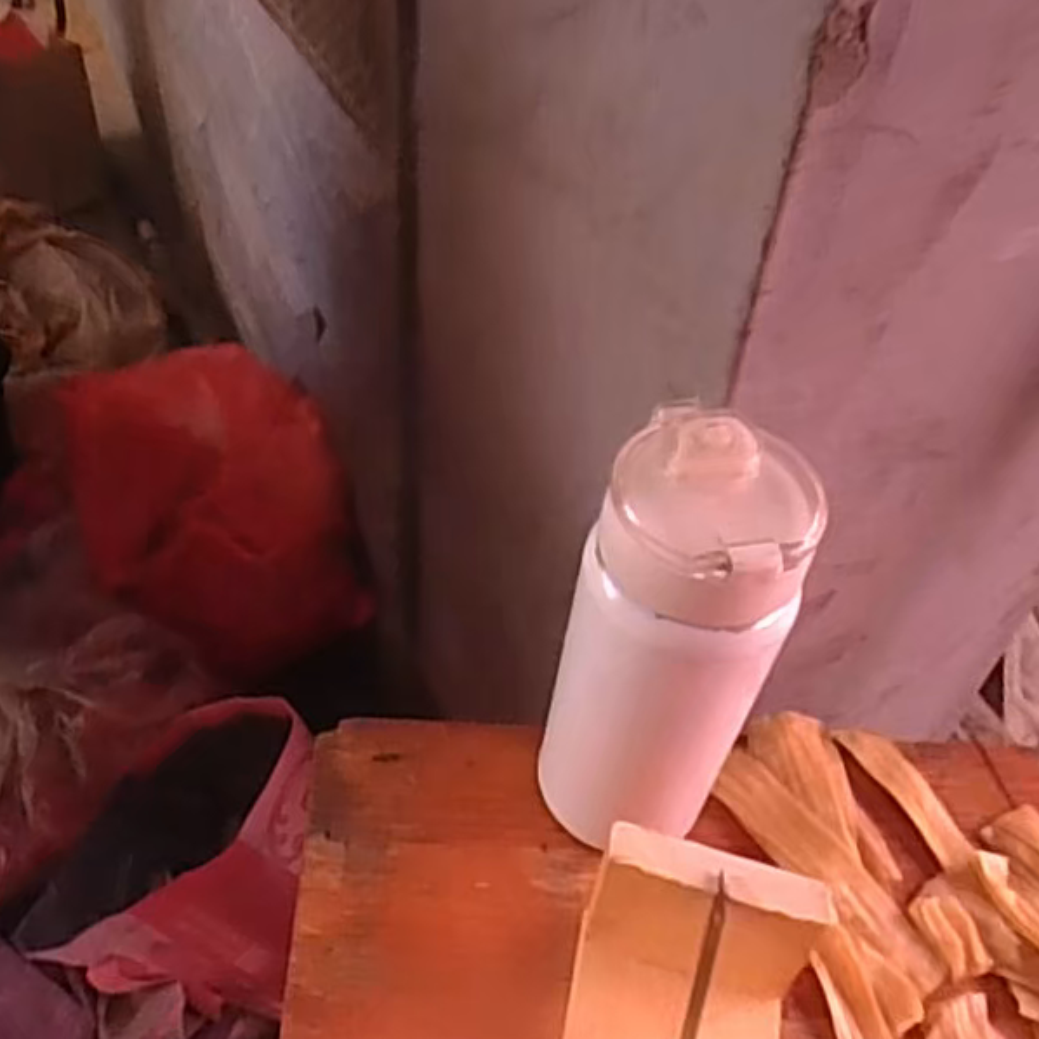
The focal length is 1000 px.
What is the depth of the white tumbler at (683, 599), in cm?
37.0
